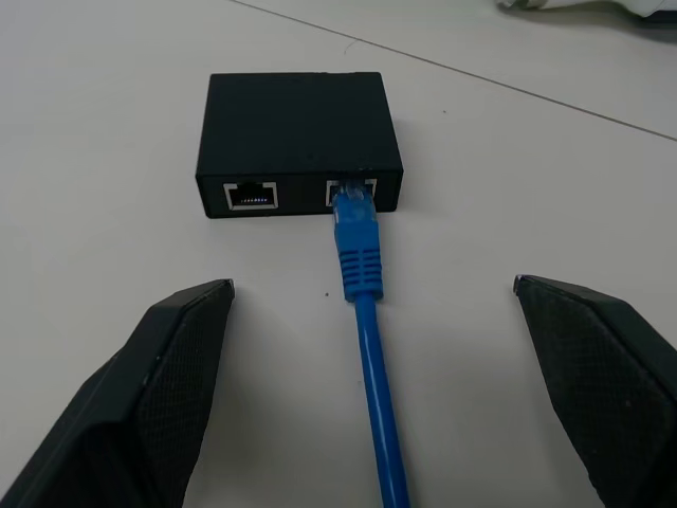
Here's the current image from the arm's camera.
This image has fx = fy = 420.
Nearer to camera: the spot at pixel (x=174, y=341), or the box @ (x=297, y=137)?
The spot at pixel (x=174, y=341).
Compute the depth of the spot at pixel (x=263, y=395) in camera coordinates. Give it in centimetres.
9 centimetres.
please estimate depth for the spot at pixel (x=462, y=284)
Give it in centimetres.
11 centimetres.
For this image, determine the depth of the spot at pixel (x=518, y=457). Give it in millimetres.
86 millimetres.
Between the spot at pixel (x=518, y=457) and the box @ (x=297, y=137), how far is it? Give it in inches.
4 inches.
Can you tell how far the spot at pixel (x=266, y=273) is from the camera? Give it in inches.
4 inches.
